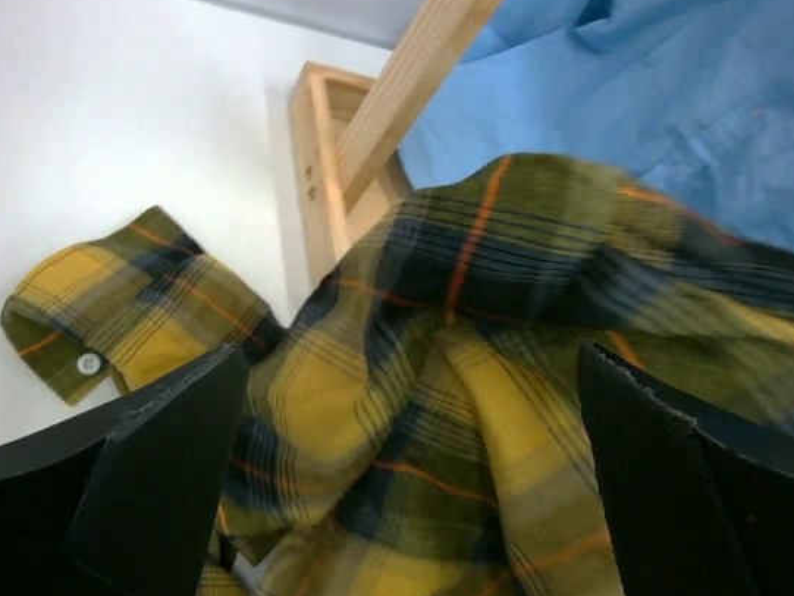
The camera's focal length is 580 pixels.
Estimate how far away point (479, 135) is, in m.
0.57
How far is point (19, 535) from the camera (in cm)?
6.6
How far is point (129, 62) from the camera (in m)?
0.48
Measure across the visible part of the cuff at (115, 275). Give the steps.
Physical size ≈ 13.2 cm
Endpoints: (27, 364), (173, 218)
Size in pixels = sqrt((173 - 27)^2 + (364 - 218)^2) = 206 px
